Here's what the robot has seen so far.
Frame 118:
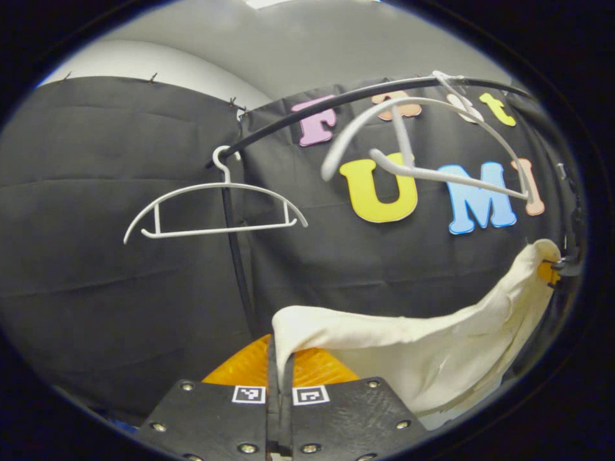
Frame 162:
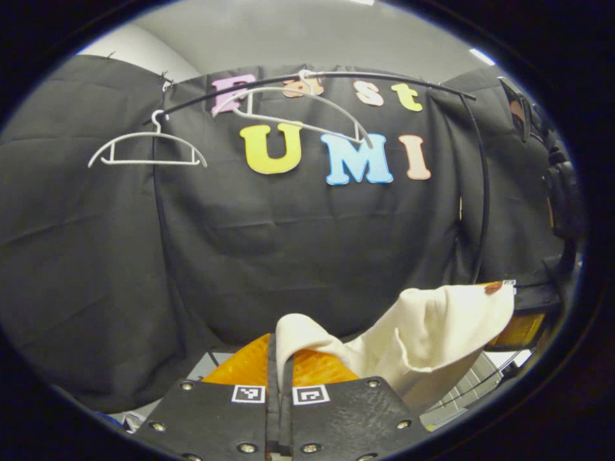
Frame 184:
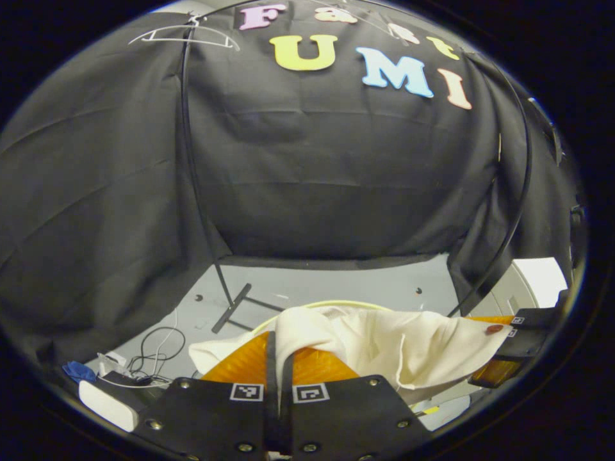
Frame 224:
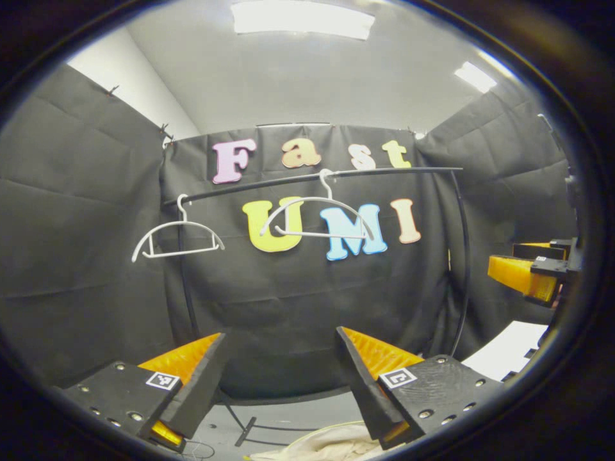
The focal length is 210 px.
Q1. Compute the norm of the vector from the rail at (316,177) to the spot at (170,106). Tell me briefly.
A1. Roughly 247.0 cm.

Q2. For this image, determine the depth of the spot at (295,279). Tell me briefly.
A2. Roughly 94.3 cm from the viewpoint.

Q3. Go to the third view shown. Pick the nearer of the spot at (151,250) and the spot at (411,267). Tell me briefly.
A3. The spot at (151,250), it seems.

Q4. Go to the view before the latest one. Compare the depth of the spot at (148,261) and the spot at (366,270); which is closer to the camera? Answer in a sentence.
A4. I'd say the spot at (148,261).

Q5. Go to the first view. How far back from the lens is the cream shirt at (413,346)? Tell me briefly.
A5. Somewhere near 15.1 cm.

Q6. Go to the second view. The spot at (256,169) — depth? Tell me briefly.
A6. 86.7 cm or so.

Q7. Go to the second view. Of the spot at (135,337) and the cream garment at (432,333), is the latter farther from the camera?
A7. nope

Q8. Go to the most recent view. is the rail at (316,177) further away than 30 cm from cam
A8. yep

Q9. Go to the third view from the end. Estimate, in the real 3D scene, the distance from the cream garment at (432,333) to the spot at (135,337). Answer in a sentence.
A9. It's about 106.2 cm.

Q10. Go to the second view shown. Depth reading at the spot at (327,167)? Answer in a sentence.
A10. The depth is 85.0 cm.

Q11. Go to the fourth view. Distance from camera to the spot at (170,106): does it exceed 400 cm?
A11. nope

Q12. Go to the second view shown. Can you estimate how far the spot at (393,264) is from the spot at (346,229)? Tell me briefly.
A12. About 31.1 cm, straight-line.

